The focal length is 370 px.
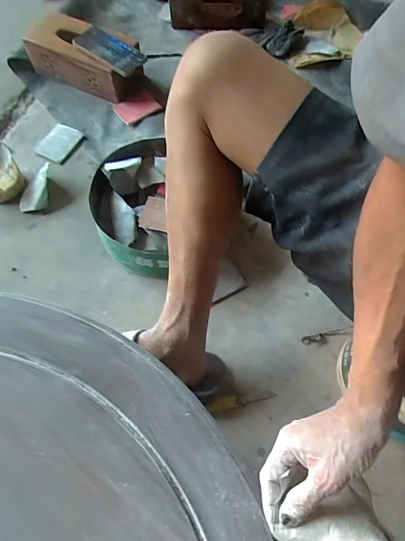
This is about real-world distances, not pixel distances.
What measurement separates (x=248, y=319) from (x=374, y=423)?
1.221 ft

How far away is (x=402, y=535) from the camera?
0.545m

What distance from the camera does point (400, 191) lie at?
1.031 feet

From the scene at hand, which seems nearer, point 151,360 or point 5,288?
point 151,360

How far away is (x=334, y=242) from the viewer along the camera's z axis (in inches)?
16.48

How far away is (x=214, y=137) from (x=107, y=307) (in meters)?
0.381

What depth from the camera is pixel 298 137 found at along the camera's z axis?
39.7cm

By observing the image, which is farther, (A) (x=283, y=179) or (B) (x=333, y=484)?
(A) (x=283, y=179)

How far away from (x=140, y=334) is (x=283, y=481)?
0.299 metres

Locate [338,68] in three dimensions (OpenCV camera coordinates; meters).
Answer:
(0.353, -0.521, 0.947)

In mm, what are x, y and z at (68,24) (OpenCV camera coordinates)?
(-325, -599, 892)

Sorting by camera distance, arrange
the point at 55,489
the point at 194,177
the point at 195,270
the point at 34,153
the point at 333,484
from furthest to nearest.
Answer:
the point at 34,153
the point at 195,270
the point at 194,177
the point at 55,489
the point at 333,484

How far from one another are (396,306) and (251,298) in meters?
0.384

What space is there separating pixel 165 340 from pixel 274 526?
0.893 feet

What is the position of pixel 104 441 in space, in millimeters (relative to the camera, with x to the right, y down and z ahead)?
(-101, 176, 378)

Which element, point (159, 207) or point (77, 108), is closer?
point (159, 207)

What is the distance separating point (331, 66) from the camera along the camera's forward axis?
3.135ft

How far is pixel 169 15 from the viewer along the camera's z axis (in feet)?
3.391

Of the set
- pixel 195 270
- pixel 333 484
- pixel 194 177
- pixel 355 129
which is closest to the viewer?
pixel 333 484

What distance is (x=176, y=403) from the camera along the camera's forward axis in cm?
39.6

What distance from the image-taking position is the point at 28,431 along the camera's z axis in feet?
1.241

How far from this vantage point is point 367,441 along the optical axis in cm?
32.3

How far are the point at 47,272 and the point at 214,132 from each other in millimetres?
441
